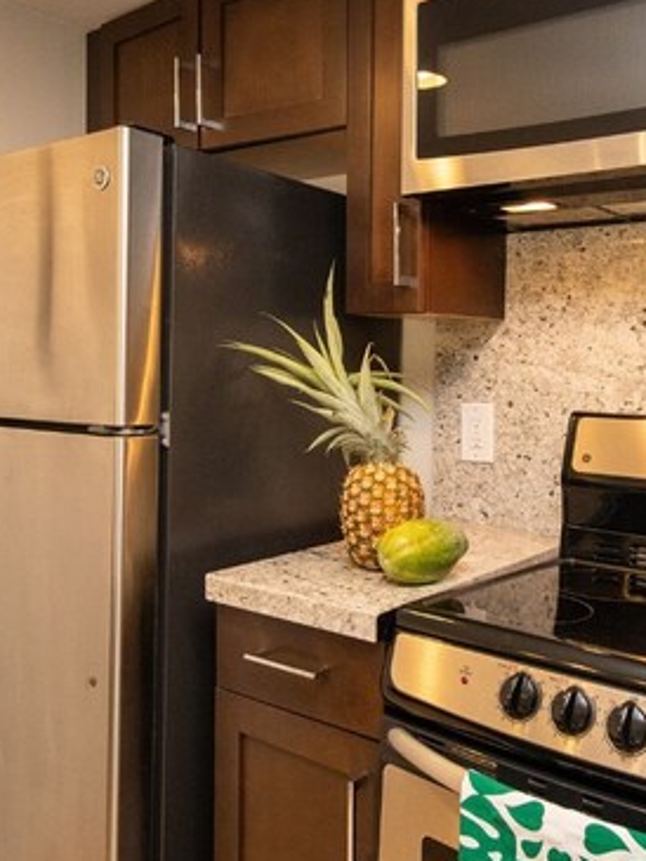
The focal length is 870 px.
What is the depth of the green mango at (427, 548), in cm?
147.6
